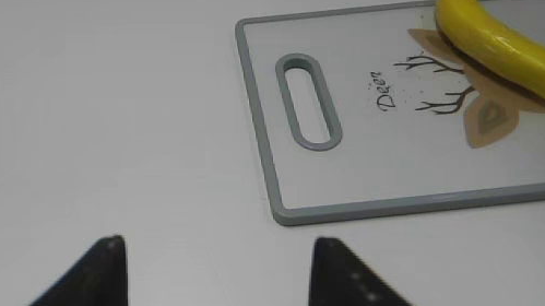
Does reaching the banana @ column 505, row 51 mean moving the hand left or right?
right
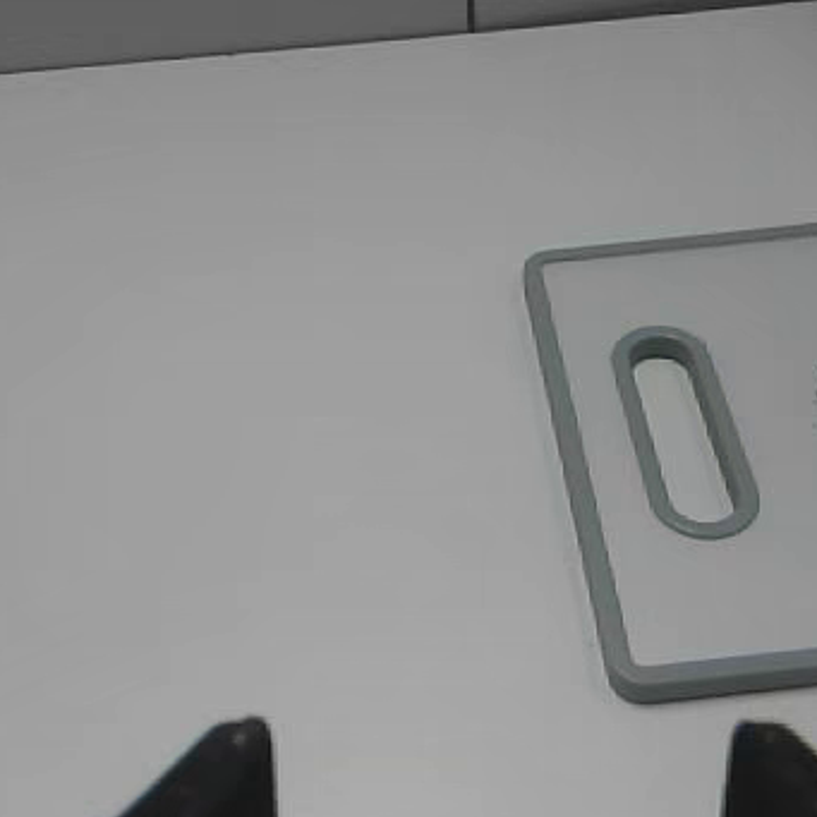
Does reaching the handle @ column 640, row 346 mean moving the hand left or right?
right
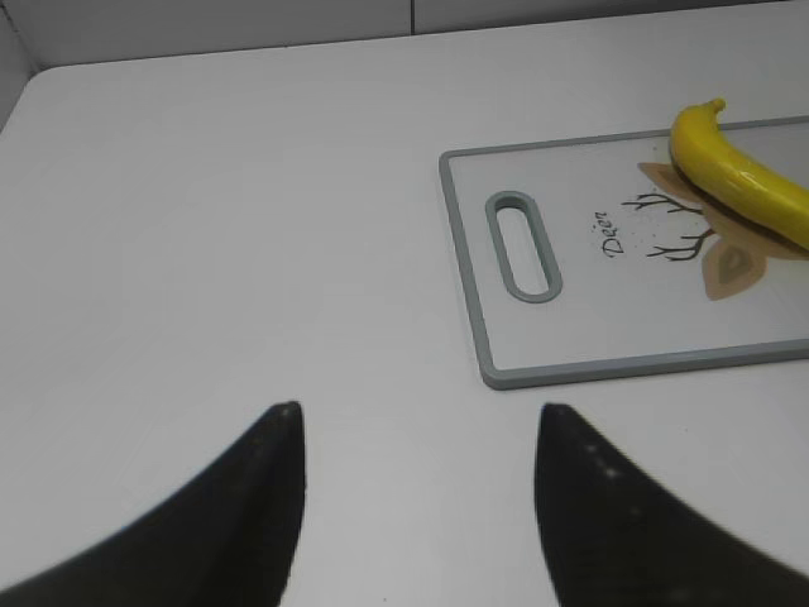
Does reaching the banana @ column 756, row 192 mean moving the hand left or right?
right
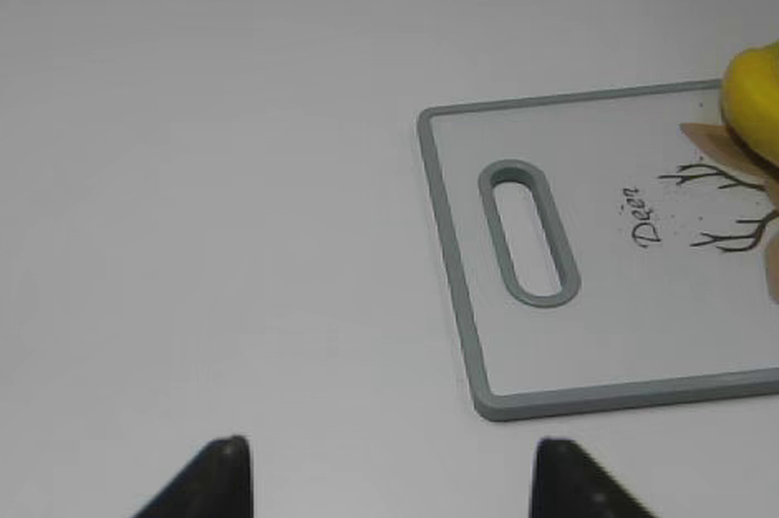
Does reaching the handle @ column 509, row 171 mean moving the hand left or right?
right
